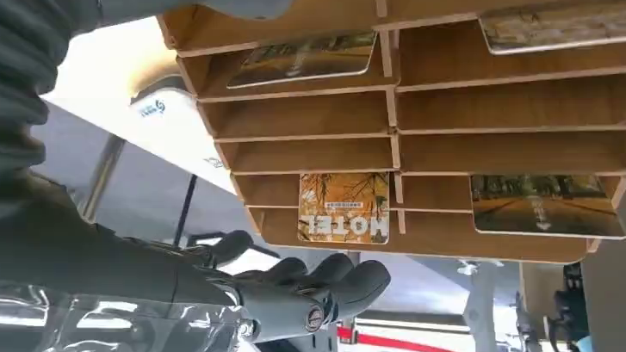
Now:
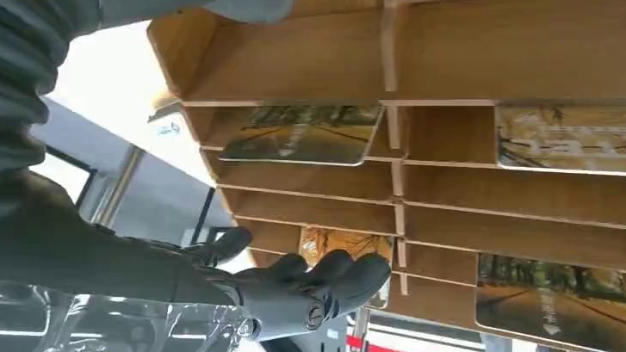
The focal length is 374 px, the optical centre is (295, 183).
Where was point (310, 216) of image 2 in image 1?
[309, 161]
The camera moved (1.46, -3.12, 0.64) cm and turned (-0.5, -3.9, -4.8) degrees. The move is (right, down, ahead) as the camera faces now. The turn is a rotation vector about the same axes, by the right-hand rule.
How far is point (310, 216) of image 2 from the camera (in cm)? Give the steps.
Match in image 1: (309, 161)
Lens distortion: small
With the camera's turn undone = (309, 161) rotated by (0.5, 3.9, 4.8) degrees = (337, 160)
Shift in y = 160 − 216 = -56 px
Pixels from centre = 160 − 183 = -23 px
Depth = (focal length × move down − pixels from centre × move ahead) ÷ shift = (374 × (-3.12) − (-23) × 0.64) ÷ (-56) = (-1166.88 − (-14.72)) ÷ (-56) = -1152.16 ÷ (-56) = 20.6 cm
